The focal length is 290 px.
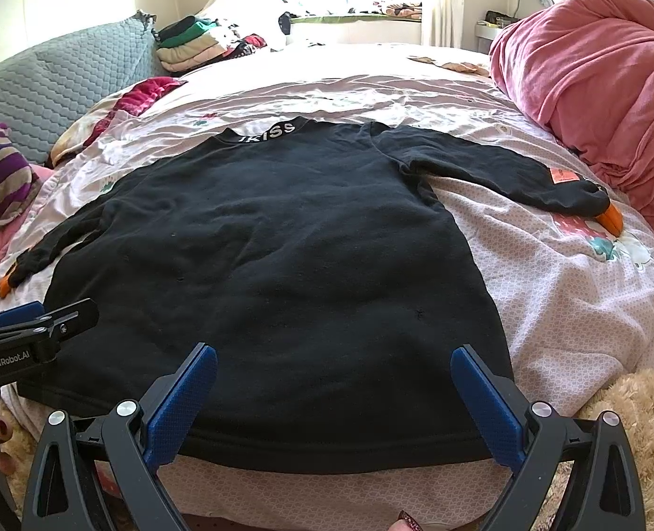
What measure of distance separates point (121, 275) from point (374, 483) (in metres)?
0.27

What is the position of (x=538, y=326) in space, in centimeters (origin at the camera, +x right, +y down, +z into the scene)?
(14.2, 4.1, 15.4)

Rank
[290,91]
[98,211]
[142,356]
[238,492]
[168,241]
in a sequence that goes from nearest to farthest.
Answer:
[238,492], [142,356], [168,241], [98,211], [290,91]

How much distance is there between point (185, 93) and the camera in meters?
0.90

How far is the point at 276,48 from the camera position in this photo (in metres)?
1.98

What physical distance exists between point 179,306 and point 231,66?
1.55m

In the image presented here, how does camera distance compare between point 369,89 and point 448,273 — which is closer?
point 448,273

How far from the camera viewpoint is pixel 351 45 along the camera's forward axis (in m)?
1.32

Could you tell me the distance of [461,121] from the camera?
1.414 feet

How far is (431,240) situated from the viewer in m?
0.21

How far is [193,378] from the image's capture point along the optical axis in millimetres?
90

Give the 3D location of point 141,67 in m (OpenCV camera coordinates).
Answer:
(-1.136, -1.200, 1.170)

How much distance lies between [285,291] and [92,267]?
0.714 feet

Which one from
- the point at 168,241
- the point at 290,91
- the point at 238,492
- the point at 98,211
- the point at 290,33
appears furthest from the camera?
the point at 290,33

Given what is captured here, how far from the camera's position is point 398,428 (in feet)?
0.44

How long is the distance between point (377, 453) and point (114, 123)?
100.2 centimetres

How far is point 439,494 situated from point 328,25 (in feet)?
10.27

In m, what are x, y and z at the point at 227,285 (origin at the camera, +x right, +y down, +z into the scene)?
(-0.078, 0.016, 0.218)

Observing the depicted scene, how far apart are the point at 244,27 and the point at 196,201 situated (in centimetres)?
225.5

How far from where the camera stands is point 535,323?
6.10 inches

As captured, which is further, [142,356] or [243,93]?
[243,93]

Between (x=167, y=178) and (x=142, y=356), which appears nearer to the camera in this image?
(x=142, y=356)

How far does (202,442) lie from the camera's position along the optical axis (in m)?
0.13
